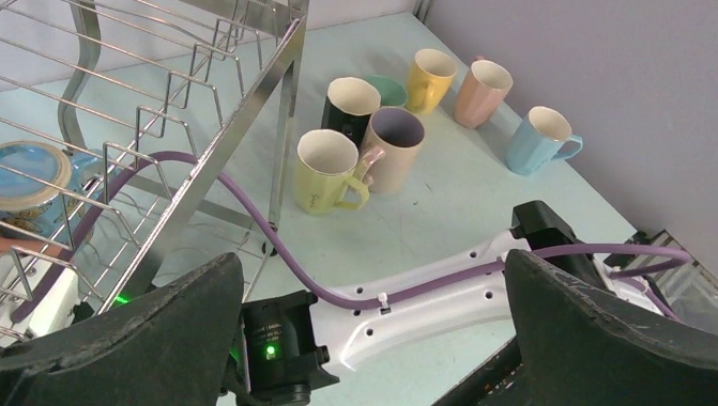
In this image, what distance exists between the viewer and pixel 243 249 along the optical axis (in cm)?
62.9

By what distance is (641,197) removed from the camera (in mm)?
856

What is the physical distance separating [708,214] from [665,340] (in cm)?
89.4

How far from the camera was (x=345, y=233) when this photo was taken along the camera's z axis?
26.96 inches

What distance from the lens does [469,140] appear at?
34.27 inches

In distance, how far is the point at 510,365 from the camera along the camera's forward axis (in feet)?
2.046

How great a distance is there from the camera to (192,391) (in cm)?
11.1

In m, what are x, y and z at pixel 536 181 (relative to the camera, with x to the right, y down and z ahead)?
(0.333, -0.041, 0.849)

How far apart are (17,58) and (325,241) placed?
1.699ft

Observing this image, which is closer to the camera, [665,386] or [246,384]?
[665,386]

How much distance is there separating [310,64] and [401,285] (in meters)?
0.651

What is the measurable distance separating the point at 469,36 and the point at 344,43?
11.71 inches

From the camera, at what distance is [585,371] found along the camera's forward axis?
0.091 meters

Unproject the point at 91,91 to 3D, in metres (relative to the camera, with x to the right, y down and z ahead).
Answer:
(-0.419, -0.175, 0.732)

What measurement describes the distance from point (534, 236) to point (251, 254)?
1.309 feet

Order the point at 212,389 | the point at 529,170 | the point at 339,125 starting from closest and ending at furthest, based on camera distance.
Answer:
the point at 212,389 → the point at 339,125 → the point at 529,170

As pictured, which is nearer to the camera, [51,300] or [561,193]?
[51,300]

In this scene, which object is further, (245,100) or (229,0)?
(229,0)

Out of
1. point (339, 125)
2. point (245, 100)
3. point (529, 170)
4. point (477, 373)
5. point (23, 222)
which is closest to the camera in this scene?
point (245, 100)

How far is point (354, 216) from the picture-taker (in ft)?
2.318

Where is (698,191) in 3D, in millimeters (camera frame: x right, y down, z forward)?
(592, -20, 773)

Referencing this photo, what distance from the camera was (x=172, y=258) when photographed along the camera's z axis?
1.966 ft

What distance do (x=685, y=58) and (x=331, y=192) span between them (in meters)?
0.613
